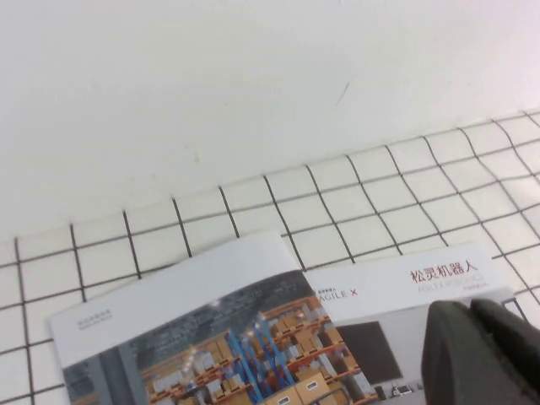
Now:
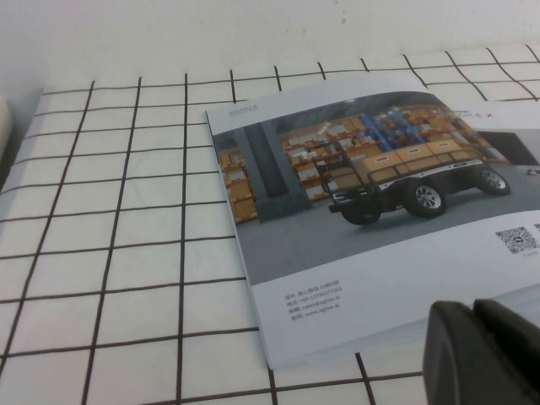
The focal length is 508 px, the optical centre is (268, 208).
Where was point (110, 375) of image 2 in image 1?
out of view
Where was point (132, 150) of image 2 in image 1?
out of view
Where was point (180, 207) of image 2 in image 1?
out of view
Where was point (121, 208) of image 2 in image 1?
out of view
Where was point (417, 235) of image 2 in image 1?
out of view
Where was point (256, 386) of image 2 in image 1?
out of view
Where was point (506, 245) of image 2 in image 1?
out of view
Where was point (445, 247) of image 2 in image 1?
out of view
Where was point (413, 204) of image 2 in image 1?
out of view
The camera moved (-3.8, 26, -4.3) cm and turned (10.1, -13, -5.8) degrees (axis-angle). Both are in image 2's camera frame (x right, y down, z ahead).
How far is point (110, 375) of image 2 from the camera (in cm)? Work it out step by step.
In image 1: out of view, so can't triangulate
Depth: about 27.8 cm
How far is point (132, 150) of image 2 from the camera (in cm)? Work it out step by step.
In image 1: out of view, so can't triangulate
Depth: about 44.5 cm
